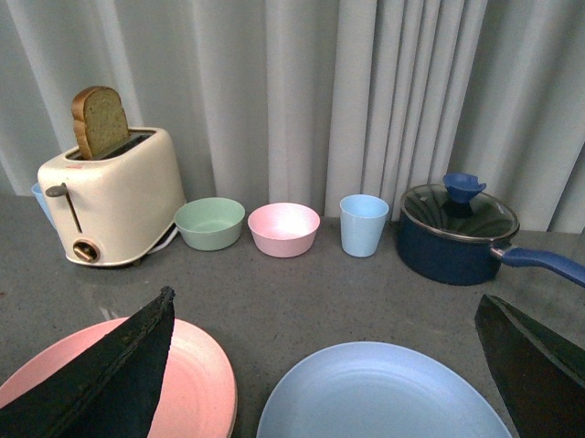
**To back the gripper away from the light blue plate located at [356, 390] along the image's horizontal axis, should it move left or right?**
left

**Which vertical image direction should the gripper follow to line up with the light blue plate located at [356, 390]?**
down

**Where is the dark pot located at [455, 232] relative to the light blue plate located at [356, 390] in the image, left or right?**
right

**From the dark pot located at [455, 232], is the light blue plate located at [356, 390] down or up in the frame?**
down

